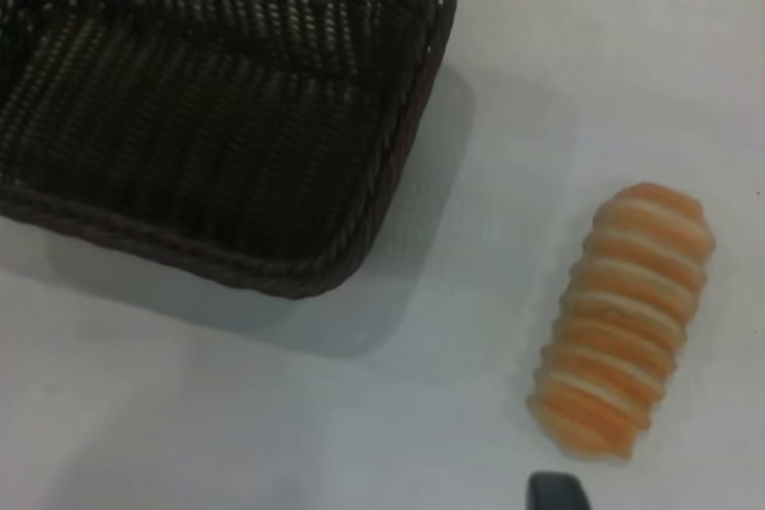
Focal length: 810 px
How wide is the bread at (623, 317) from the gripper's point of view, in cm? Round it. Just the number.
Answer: 6
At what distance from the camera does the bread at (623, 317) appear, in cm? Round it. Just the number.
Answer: 39
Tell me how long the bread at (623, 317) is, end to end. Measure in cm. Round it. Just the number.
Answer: 15
